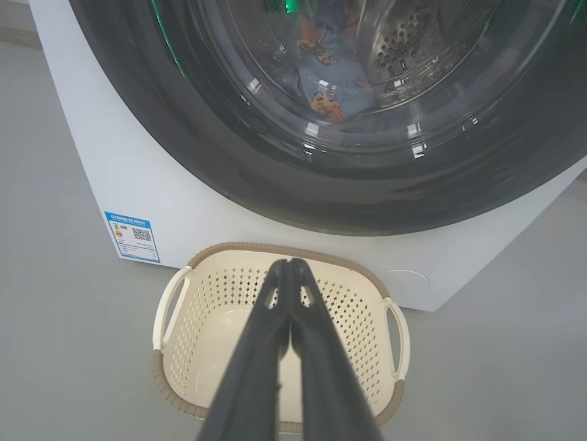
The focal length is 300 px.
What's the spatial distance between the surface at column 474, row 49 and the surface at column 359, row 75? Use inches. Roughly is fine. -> It comes to 5 inches.
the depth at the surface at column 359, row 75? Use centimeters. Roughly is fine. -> Approximately 35 centimeters.
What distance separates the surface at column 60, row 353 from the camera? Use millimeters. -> Roughly 414 millimeters.
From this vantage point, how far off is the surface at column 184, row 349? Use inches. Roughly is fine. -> Depth: 16 inches.
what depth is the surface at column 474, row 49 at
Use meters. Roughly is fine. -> 0.28 meters, roughly.
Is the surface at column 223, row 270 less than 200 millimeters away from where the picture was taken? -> no
